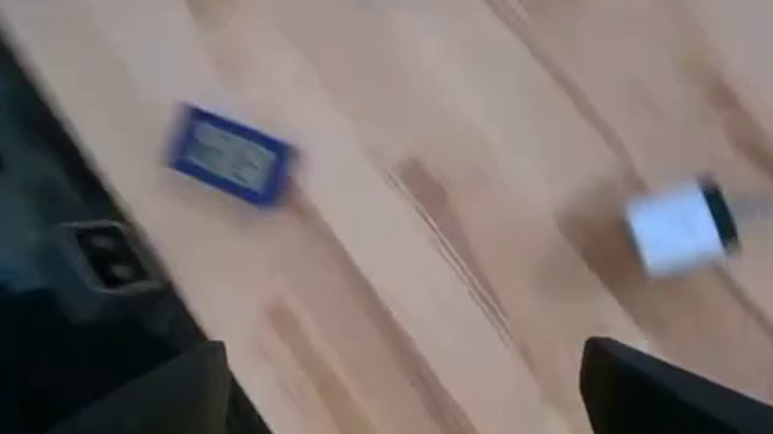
| L/R of the white charger block near (678, 219) w.r.t. gripper | Right. |
| the white charger block near (678, 219) forward distance from tips along the approach axis | 127 mm. |
